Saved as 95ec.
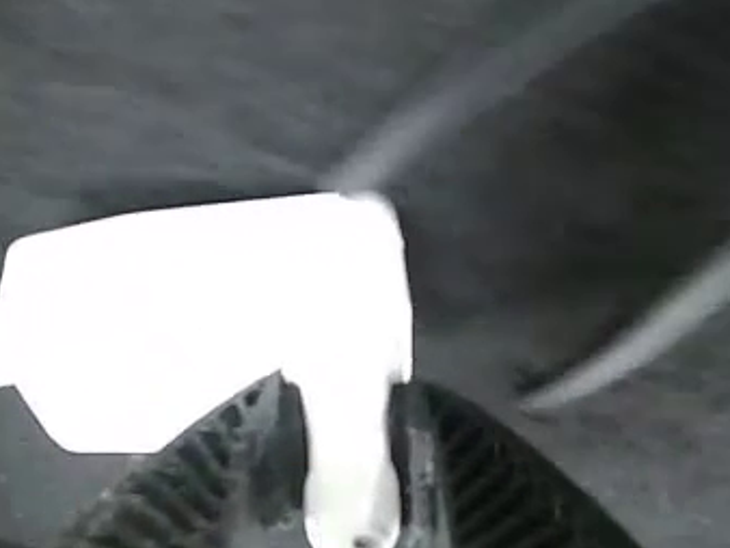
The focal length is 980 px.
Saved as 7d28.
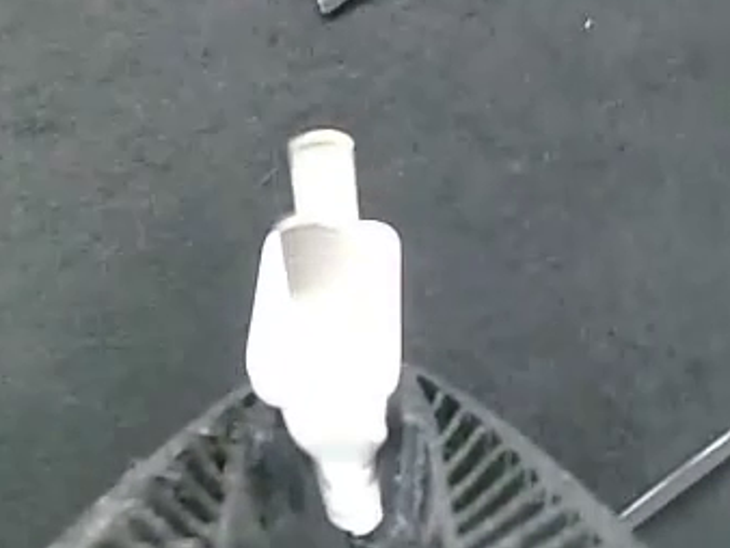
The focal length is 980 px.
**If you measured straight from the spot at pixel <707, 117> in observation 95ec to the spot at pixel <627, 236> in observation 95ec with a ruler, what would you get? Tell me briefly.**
Somewhere around 2.1 centimetres.

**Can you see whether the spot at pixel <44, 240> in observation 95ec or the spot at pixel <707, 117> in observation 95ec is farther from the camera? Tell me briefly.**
Looks like the spot at pixel <44, 240> in observation 95ec.

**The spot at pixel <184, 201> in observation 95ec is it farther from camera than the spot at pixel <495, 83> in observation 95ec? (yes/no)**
yes

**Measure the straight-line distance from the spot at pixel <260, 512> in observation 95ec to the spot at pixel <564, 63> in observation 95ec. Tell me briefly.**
About 5.8 centimetres apart.

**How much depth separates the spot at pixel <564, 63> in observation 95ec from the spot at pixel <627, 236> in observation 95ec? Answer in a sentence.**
My estimate is 2.1 centimetres.

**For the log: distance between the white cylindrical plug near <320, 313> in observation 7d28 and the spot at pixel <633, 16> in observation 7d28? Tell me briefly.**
Around 15.5 centimetres.

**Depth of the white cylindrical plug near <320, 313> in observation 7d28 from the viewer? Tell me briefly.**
Estimated at 12.1 centimetres.

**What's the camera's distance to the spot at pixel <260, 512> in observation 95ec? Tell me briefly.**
Looks like 10.9 centimetres.

